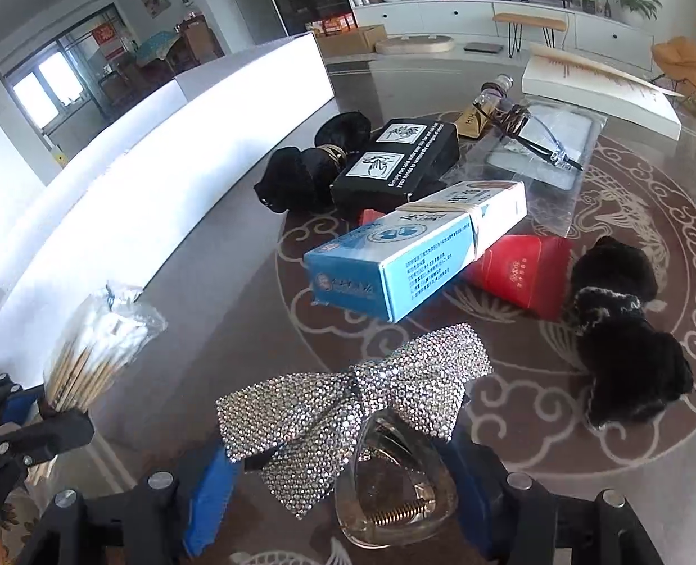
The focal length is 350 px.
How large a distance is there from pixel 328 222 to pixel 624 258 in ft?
0.642

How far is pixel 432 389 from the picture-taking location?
93 mm

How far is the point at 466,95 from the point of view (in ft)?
1.146

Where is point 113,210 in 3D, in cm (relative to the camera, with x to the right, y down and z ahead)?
(-18.6, -6.4, 22.8)

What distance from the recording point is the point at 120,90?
12.231ft

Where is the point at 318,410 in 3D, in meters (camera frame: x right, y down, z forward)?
(-0.008, 0.035, 0.089)

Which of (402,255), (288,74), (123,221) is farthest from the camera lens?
(288,74)

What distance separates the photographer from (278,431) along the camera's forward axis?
0.278 feet

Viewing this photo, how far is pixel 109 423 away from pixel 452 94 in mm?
470

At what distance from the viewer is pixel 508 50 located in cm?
189.2

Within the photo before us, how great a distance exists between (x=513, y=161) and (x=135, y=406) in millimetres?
325

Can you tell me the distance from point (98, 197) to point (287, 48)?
269 millimetres

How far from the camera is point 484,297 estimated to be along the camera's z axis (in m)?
0.181

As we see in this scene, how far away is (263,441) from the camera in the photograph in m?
0.083

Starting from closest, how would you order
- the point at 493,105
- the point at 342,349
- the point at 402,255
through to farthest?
the point at 402,255 → the point at 342,349 → the point at 493,105

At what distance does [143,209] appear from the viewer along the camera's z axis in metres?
0.253

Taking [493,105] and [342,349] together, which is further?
[493,105]

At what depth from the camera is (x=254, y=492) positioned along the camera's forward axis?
143 millimetres

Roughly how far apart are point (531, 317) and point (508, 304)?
0.015 metres

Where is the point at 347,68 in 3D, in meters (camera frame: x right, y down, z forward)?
(0.003, -0.377, 0.523)

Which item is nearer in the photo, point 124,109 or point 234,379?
point 234,379

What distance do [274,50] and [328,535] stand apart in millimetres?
430
